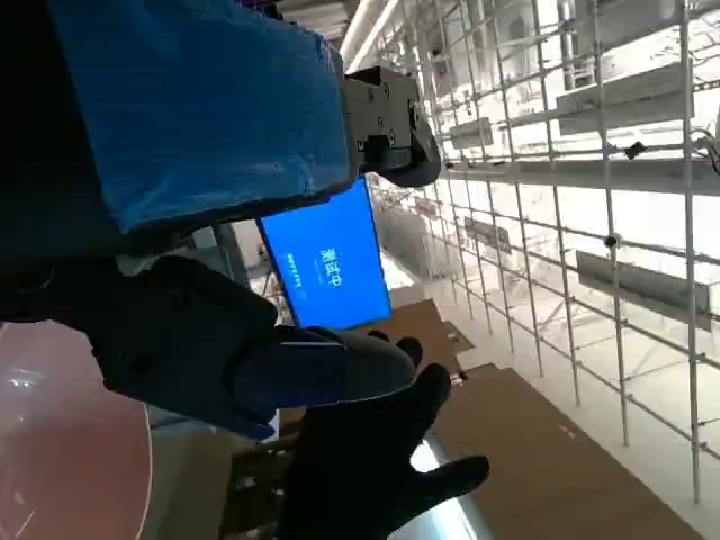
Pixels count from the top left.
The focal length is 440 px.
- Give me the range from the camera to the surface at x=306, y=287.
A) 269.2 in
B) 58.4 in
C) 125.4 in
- B)
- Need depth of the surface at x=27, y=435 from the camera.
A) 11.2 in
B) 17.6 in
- A)
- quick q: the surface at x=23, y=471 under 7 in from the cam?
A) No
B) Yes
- A)
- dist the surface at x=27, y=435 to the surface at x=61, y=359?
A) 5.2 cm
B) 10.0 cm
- A)
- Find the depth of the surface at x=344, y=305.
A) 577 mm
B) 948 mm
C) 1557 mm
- C)
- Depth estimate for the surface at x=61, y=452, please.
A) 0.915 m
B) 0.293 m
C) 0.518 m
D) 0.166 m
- B)
